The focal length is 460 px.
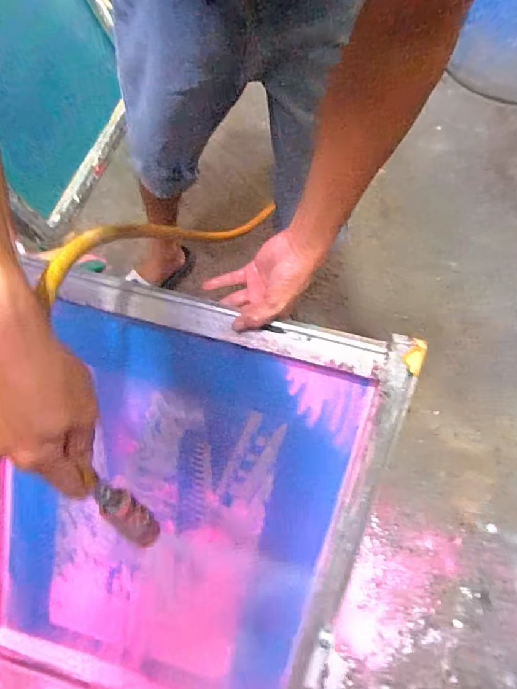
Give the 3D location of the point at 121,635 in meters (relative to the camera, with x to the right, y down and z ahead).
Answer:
(-0.214, 0.457, 0.763)

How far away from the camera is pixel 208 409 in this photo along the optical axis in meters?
0.625

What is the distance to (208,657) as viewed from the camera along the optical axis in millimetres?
722

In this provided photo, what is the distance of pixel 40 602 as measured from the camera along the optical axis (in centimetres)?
78.3

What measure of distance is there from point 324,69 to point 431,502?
80.7cm

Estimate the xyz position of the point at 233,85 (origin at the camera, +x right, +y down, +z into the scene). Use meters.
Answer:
(-0.033, -0.341, 0.594)

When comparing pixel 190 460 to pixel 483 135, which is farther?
pixel 483 135

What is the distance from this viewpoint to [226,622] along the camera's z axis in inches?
27.85

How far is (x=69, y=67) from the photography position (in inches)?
47.23

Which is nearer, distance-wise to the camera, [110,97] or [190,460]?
[190,460]

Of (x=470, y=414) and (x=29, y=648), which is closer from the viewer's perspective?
(x=29, y=648)

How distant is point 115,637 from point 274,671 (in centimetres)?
25.9

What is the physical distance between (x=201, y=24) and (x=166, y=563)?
0.725 metres

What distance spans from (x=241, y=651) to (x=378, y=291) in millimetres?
788

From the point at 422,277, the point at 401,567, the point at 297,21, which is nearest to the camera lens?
the point at 297,21

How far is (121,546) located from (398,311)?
0.771 meters

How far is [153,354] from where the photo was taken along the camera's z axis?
0.618m

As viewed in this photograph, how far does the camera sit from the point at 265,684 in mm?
704

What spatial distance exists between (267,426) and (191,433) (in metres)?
0.106

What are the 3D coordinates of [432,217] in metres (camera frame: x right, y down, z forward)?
(0.467, -0.340, 1.209)

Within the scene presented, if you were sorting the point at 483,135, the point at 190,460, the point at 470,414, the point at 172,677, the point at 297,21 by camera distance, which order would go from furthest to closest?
the point at 483,135 → the point at 470,414 → the point at 172,677 → the point at 190,460 → the point at 297,21

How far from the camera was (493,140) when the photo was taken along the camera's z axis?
127.3 cm

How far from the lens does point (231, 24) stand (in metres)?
0.512
